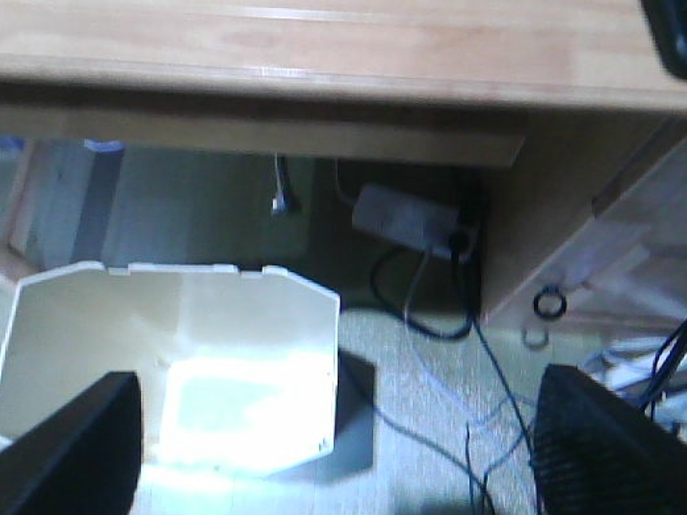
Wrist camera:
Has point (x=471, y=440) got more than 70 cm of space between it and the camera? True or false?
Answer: True
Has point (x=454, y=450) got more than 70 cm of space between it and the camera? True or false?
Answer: True
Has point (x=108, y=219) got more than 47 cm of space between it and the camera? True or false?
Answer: True
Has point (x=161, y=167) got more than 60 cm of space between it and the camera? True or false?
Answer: True
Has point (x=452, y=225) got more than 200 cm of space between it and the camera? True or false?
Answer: False
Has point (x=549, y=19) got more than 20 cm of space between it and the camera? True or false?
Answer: True
